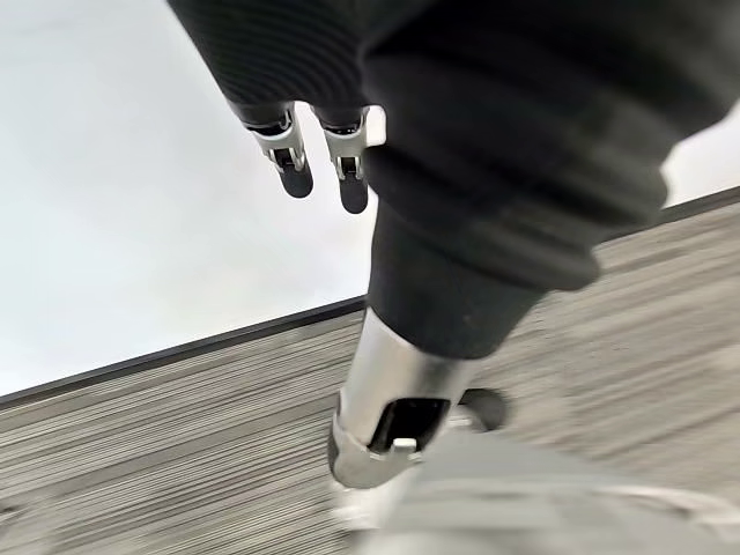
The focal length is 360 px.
* **the spot at pixel (x=185, y=41)-the spot at pixel (x=186, y=398) closer to camera:** spot at pixel (x=185, y=41)
* **farther object (the spot at pixel (x=90, y=287) | the spot at pixel (x=611, y=364)):** spot at pixel (x=611, y=364)
* **the spot at pixel (x=82, y=341) distance from lens (millimeters):** 532
* **distance the spot at pixel (x=90, y=287) to the spot at pixel (x=438, y=362) (millimeters):** 534
* **lens-to-spot at pixel (x=438, y=362) distance (millimeters):** 80
* **straight-line distance the spot at pixel (x=186, y=398) to the spot at pixel (x=702, y=416) (millimeters):** 772
* **the spot at pixel (x=82, y=341) / the spot at pixel (x=185, y=41) distance (millimeters):** 460
